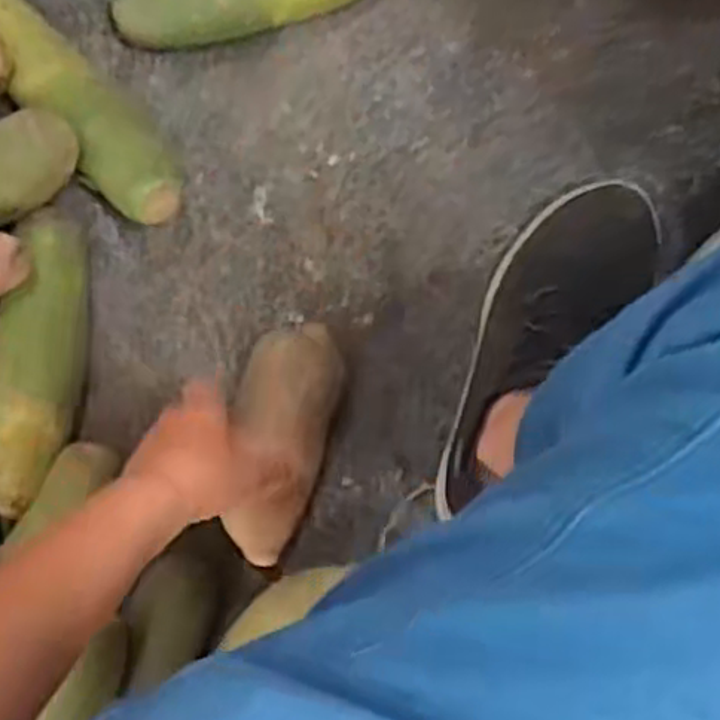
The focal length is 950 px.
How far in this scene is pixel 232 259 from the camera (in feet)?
2.19

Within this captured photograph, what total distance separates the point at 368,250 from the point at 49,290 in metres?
0.22

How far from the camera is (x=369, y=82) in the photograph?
25.62 inches

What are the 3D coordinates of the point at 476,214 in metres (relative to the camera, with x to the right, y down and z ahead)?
(0.078, -0.098, 0.644)

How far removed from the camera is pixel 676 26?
0.62 metres

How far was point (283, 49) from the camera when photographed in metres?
0.66

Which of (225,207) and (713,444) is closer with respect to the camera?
(713,444)

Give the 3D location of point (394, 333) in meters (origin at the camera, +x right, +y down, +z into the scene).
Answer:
(0.024, -0.018, 0.644)

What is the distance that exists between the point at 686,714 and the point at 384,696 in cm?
8.6

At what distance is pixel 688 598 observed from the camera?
21.0cm

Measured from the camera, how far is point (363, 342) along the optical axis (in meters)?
0.64

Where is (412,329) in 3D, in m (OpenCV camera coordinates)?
(0.036, -0.021, 0.644)

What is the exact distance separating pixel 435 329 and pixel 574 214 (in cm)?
11.7

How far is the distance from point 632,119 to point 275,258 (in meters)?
0.25

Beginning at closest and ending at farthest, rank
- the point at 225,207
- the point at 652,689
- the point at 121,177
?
the point at 652,689 → the point at 121,177 → the point at 225,207

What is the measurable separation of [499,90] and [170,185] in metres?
0.23

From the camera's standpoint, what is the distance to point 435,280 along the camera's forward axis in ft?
2.13

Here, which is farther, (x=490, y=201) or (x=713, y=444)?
(x=490, y=201)

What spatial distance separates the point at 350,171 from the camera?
652 millimetres

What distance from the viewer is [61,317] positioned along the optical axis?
0.65 m

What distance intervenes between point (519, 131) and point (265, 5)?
185 millimetres

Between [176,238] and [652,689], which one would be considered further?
[176,238]

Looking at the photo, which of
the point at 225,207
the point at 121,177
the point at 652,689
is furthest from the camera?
the point at 225,207
